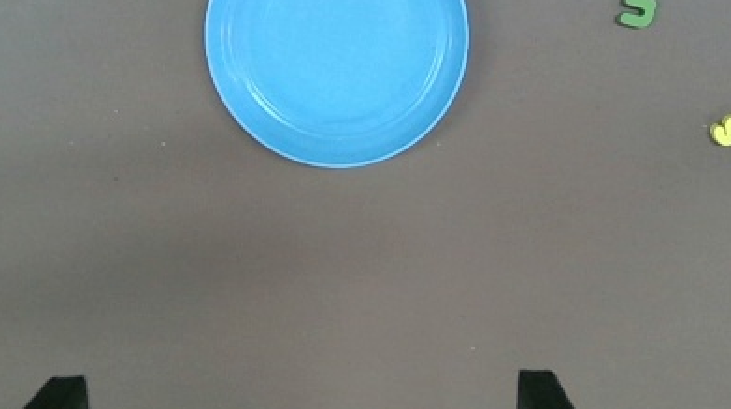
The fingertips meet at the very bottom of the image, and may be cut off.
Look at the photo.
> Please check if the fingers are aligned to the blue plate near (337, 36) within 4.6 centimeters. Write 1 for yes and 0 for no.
0
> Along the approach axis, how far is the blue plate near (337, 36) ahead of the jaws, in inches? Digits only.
15.9
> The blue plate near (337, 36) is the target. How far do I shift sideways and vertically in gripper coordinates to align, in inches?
0.1 left, 3.5 up
